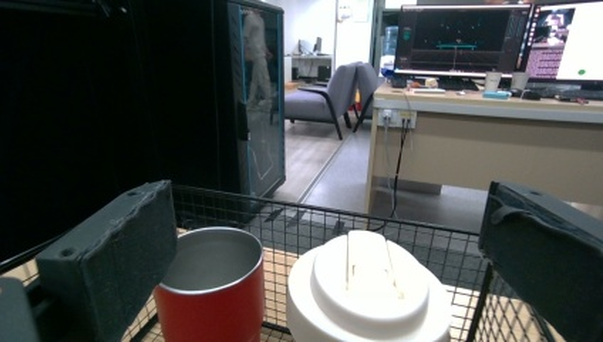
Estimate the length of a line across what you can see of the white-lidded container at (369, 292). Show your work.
Physical size ≈ 8.3 cm
Opposite edges: (287, 285), (443, 285)
Apparent size = 443 - 287 = 156 px
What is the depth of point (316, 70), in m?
4.576
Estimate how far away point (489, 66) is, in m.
1.558
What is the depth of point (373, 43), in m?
4.007
